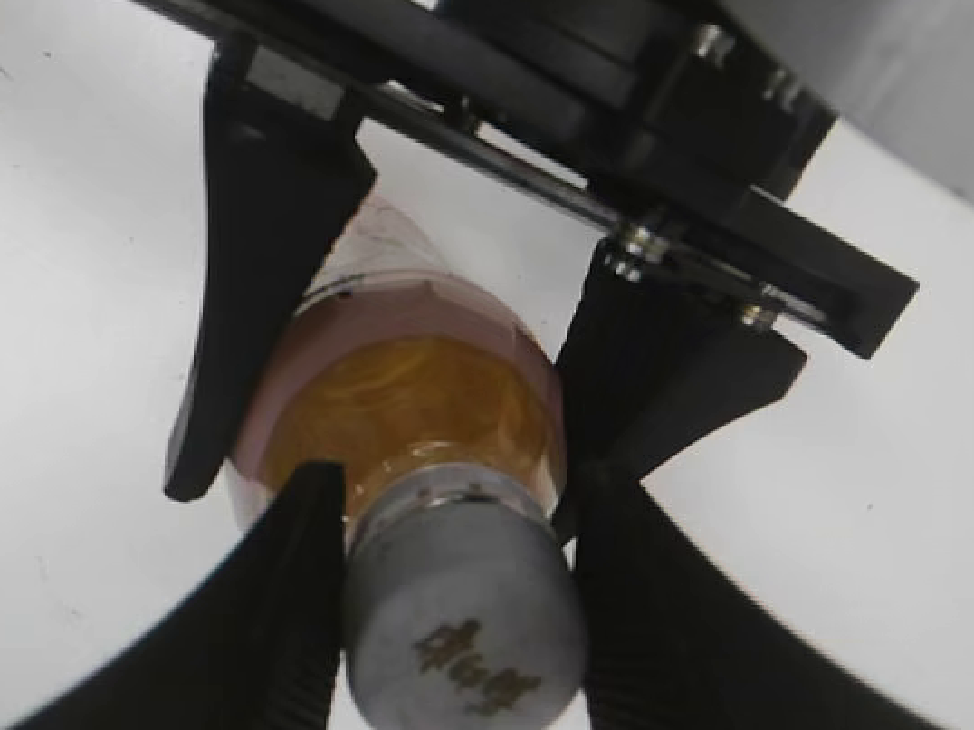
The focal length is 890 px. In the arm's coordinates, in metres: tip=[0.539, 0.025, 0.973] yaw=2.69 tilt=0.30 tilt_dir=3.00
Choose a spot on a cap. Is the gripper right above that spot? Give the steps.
Cap: pixel (466, 636)
Where the gripper would land: (464, 535)
Offset right in the picture ~ -0.006 m
Offset up in the picture ~ -0.001 m
Picture right, in the arm's axes = (cos(yaw), sin(yaw)) = (cos(2.69), sin(2.69)) = (-0.900, 0.436)
Picture up, in the arm's axes = (-sin(yaw), cos(yaw)) = (-0.436, -0.900)
Move = offset right * picture right + offset up * picture up = -0.006 * (-0.900, 0.436) + (-0.001) * (-0.436, -0.900) = (0.006, -0.002) m
Goal = tip + move = (0.539, 0.025) + (0.006, -0.002) = (0.545, 0.023) m
Distance to move = sqrt(0.006**2 + (-0.002)**2) = 0.006 m
Lined up (within 0.02 m)? 0.006 < 0.02, so yes
